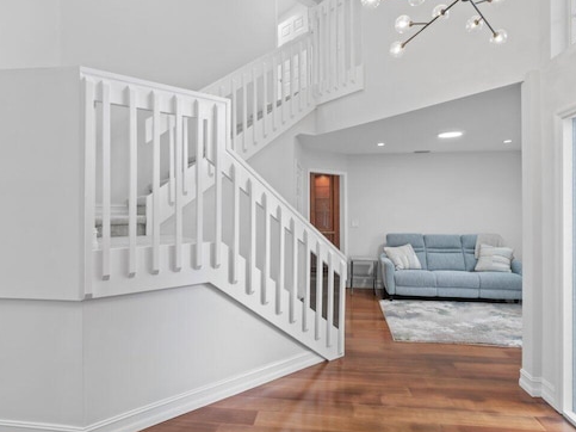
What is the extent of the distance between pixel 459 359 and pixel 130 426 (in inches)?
107

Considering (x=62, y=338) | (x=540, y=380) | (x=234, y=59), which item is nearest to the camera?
(x=62, y=338)

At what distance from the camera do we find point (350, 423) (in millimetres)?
2383

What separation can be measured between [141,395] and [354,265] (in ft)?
14.7

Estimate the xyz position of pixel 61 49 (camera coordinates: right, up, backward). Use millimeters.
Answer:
(-2197, 1623, -3658)

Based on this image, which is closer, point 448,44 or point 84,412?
point 84,412

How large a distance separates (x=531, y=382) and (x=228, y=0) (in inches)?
214

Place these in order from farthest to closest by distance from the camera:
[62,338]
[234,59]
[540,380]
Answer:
[234,59], [540,380], [62,338]

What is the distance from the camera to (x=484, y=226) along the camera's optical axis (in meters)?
6.22

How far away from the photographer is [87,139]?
2.07 metres

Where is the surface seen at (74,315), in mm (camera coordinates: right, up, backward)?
(-1177, -548, -2130)

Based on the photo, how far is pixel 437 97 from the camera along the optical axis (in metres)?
3.24

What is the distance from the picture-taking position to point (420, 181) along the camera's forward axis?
6.44 metres

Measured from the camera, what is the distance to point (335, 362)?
334 cm

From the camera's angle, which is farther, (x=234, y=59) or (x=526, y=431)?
(x=234, y=59)

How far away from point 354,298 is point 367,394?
297cm

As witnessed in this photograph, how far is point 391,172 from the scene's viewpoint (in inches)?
257

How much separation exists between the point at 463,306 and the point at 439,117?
2813 millimetres

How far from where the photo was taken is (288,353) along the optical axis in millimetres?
3143

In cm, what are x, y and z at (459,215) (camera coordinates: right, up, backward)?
(297, 2, -632)

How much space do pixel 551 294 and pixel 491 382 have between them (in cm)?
88

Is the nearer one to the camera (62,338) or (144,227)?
(62,338)

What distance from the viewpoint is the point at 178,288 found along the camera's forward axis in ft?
8.11
